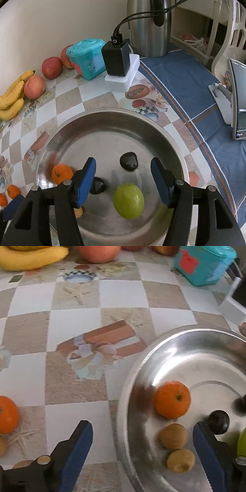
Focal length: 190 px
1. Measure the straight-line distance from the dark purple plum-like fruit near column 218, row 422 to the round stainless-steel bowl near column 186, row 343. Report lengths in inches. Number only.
3.7
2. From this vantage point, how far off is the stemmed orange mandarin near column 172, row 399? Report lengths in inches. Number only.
6.4
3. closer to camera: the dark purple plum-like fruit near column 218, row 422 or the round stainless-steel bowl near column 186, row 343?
dark purple plum-like fruit
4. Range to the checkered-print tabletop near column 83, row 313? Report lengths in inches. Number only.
8.9
